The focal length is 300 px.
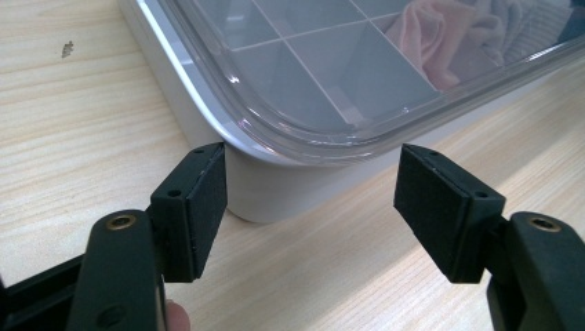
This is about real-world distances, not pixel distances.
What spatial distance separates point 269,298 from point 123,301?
107 mm

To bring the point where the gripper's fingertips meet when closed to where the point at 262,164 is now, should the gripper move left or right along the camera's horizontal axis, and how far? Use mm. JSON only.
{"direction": "left", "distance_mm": 20}

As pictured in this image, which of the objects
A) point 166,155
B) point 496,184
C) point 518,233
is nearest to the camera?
point 518,233

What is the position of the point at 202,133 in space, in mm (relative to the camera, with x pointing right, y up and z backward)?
(-44, 16, -145)

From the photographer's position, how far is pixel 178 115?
0.575 feet

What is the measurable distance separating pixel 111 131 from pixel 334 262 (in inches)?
5.87

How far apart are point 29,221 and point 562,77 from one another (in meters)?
0.451

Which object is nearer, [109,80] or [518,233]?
[518,233]

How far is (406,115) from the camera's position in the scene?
0.119m

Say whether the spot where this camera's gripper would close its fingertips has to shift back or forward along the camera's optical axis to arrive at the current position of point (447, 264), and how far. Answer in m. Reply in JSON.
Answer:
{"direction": "back", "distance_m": 0.033}

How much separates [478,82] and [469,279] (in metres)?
0.101

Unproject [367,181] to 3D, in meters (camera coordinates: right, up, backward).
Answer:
(0.049, -0.010, -0.193)

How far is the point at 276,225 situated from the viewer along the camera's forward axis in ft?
0.549

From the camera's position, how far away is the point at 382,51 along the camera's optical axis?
0.183 metres

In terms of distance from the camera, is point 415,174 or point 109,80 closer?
point 415,174

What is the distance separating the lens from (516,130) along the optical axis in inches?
9.82

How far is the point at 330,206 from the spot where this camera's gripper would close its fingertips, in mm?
73

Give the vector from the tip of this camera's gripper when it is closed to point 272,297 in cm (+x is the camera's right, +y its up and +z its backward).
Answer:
(-2.0, -6.4, -3.7)

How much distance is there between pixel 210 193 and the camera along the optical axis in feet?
0.276

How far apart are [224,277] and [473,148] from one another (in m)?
0.203

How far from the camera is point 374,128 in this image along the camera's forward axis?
11.0cm

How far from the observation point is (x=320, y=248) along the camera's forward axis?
16.6cm

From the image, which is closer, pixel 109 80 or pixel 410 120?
pixel 410 120

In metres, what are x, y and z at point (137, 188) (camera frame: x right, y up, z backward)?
(-0.084, -0.012, -0.162)

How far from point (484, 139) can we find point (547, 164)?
54 millimetres

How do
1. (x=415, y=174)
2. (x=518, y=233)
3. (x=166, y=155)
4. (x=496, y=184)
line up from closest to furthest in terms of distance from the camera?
(x=518, y=233)
(x=415, y=174)
(x=166, y=155)
(x=496, y=184)

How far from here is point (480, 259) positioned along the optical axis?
76 millimetres
